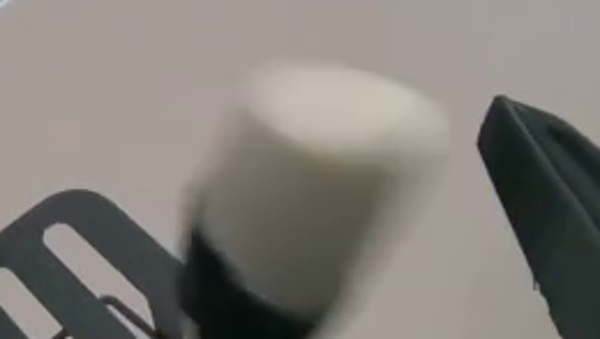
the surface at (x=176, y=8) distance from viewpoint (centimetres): 55.6
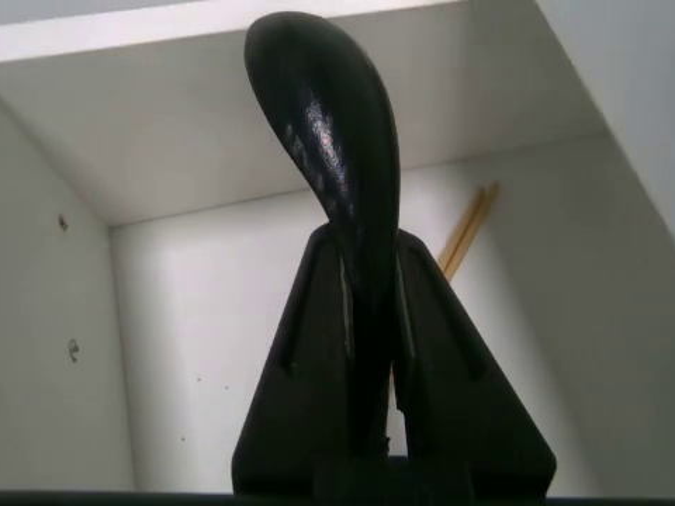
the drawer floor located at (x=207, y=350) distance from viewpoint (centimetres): 26.6
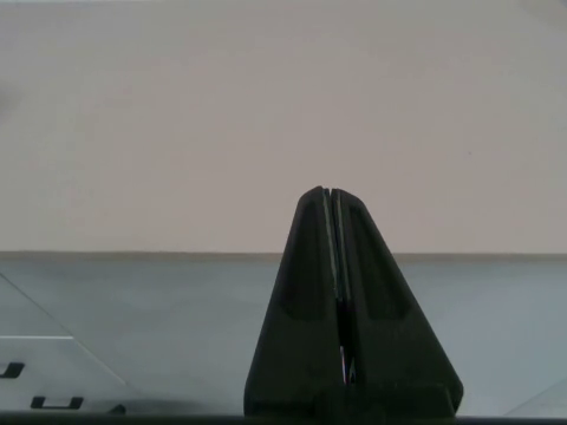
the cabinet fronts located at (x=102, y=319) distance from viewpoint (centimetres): 50.9
